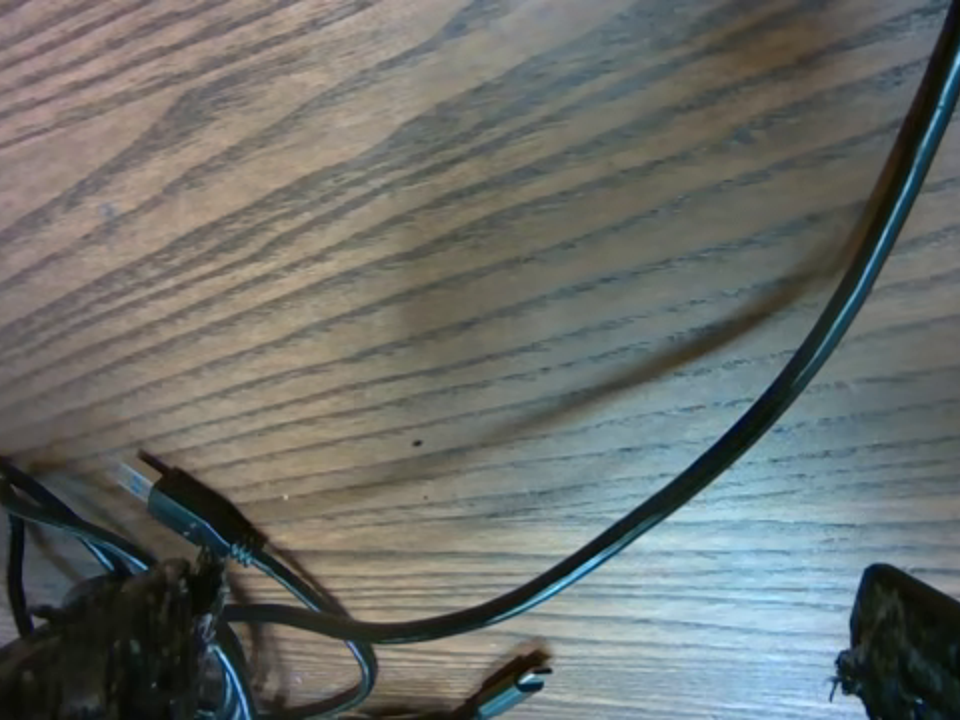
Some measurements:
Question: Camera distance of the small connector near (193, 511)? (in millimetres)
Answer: 189 millimetres.

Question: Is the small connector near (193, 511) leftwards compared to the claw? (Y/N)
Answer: Y.

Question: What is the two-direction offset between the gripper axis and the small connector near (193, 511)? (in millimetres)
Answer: 102 millimetres to the left / 49 millimetres down.

